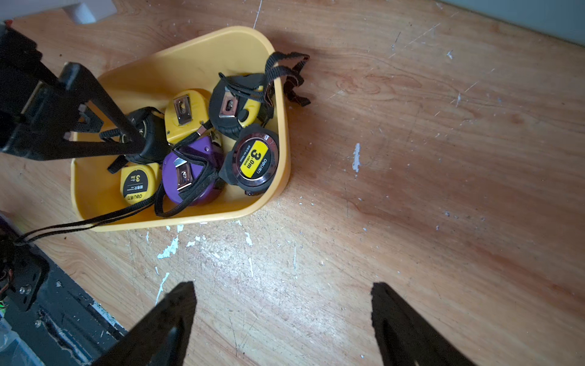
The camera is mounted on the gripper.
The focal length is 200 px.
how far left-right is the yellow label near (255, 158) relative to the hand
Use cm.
left: 3.0

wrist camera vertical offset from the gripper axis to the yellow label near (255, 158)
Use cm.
up: 1.9

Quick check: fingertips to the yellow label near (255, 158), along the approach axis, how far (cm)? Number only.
11.3

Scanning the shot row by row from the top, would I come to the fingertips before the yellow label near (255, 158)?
no

